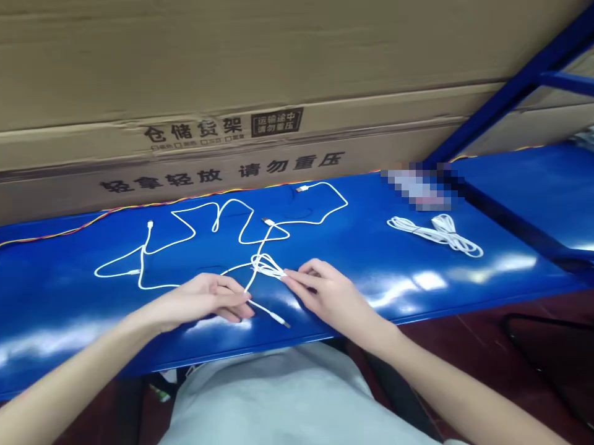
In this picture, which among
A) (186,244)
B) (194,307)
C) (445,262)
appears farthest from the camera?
(445,262)

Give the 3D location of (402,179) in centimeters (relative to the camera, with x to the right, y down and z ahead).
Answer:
(23.3, -13.4, 53.8)

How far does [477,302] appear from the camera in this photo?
38.6cm

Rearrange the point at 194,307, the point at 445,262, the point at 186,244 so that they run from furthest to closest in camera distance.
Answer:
the point at 445,262
the point at 186,244
the point at 194,307

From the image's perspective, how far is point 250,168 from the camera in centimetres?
39.4

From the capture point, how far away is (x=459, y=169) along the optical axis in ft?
1.991

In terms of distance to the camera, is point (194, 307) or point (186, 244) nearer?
point (194, 307)

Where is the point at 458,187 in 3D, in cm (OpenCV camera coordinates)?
(37.9, -11.6, 60.1)

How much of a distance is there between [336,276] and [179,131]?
14.02 inches

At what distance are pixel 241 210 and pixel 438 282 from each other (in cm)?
38.2

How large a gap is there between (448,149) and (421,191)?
13.0 centimetres

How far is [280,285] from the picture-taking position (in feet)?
1.084

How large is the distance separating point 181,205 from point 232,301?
29.6 cm

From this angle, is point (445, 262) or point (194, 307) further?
point (445, 262)

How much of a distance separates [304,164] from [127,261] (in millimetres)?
447

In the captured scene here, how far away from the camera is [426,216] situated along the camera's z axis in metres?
0.492

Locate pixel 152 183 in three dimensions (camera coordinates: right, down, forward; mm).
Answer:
(-289, -106, 337)

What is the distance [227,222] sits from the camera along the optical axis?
38.7 cm

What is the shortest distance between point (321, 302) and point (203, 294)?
15.6cm

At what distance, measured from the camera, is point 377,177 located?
56.0cm

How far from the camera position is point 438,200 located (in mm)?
506

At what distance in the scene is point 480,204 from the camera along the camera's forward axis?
0.580 metres
